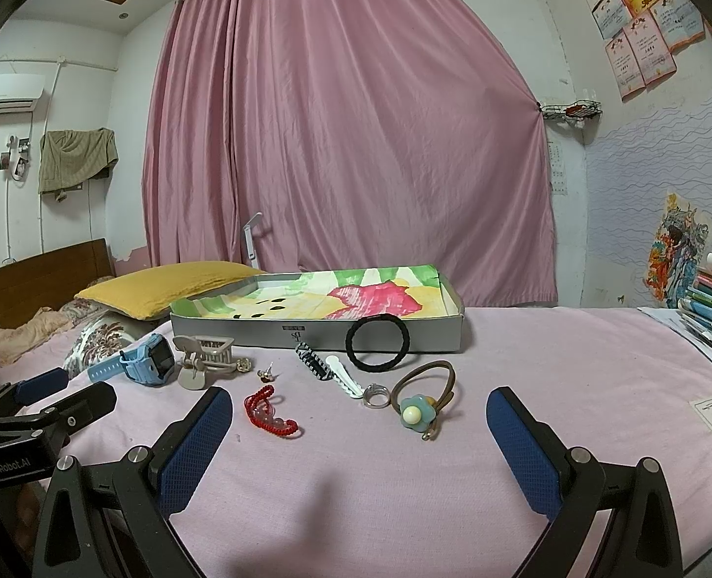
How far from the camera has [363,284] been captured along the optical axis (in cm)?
50.9

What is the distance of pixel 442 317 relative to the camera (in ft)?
0.87

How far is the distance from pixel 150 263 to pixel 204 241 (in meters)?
0.62

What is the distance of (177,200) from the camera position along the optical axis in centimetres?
163.0

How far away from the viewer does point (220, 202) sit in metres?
1.58

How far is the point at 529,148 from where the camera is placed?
1.14 m

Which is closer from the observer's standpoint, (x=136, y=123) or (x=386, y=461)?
(x=386, y=461)

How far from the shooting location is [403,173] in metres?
1.29

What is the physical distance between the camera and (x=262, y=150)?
1.47 m

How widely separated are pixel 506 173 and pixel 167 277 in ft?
4.55

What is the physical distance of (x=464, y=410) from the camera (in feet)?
0.63

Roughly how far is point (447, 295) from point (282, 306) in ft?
0.79

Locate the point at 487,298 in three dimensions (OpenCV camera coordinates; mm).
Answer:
(628, 42, 1349)

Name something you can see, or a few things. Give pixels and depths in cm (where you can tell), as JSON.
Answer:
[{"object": "blue watch", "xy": [150, 360], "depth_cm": 22.3}, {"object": "shallow grey box", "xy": [436, 335], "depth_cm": 27.0}, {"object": "ring", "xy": [376, 395]}, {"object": "white clip", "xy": [347, 380], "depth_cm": 23.9}, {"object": "red cord bracelet", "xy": [268, 412]}, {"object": "black hair tie", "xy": [376, 343]}]

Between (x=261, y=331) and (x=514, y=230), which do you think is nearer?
(x=261, y=331)

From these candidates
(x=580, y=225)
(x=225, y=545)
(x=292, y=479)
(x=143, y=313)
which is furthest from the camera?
(x=580, y=225)

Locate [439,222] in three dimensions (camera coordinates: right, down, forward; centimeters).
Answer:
(38.0, -30.4, 131.6)

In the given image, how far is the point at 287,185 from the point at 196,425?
1536 mm
